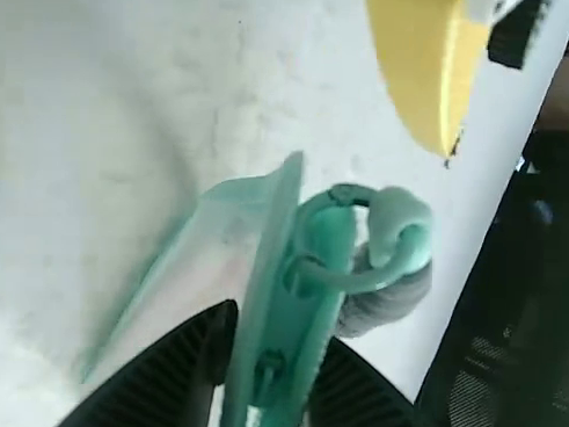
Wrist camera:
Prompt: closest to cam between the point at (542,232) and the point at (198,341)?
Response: the point at (198,341)

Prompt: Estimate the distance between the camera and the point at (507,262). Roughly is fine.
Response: 0.60 m

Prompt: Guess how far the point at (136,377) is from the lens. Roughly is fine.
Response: 0.11 m

